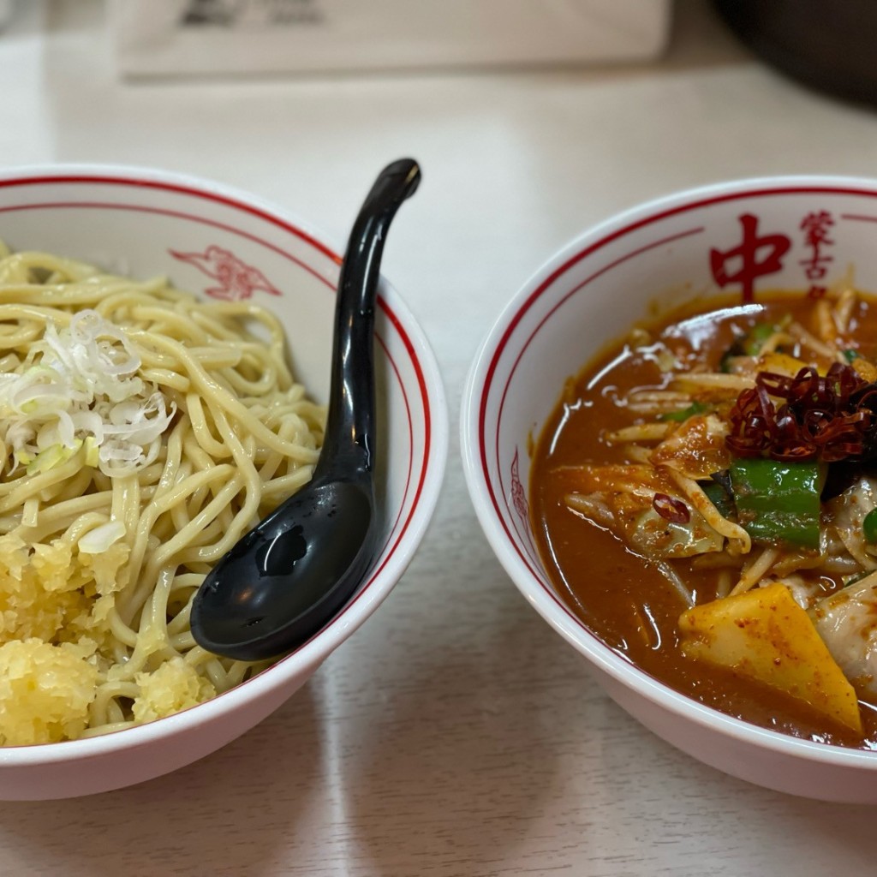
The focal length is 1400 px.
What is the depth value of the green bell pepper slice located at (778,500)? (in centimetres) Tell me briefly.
The camera is 42.2 cm from the green bell pepper slice located at (778,500).

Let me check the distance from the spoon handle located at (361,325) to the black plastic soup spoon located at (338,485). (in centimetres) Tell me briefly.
Around 5.6 cm.

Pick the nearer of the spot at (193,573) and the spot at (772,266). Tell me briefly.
Closer: the spot at (193,573)

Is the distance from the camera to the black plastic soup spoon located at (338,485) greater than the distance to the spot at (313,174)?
No.

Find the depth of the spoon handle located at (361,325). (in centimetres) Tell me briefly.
That's 43.7 cm.

